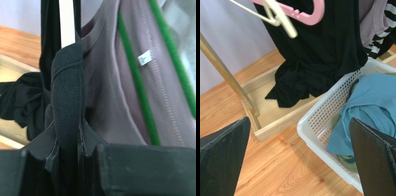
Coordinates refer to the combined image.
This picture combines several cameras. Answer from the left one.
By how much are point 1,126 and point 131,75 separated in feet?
1.390

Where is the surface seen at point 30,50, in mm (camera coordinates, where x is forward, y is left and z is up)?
(590, 237, 167)

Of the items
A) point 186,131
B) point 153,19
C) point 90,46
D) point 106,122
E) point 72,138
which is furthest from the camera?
point 90,46

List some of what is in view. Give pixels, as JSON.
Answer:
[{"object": "green hanger", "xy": [138, 81]}]

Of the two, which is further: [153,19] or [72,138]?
[153,19]

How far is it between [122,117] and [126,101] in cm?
2.1

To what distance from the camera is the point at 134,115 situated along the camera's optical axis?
0.220 m

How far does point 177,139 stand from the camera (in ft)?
0.556

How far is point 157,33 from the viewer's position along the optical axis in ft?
0.608

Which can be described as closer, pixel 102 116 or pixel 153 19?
pixel 153 19

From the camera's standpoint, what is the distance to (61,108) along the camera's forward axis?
0.295 feet

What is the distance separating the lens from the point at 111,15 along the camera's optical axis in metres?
0.235

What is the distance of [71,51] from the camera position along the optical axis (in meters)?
0.091

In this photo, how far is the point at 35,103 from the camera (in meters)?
0.447

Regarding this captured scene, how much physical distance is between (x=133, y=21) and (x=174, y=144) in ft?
0.459

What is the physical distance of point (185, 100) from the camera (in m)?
0.161

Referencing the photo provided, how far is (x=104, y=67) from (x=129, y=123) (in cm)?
9.5

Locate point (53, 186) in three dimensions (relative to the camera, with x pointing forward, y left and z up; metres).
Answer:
(0.069, 0.018, -0.036)
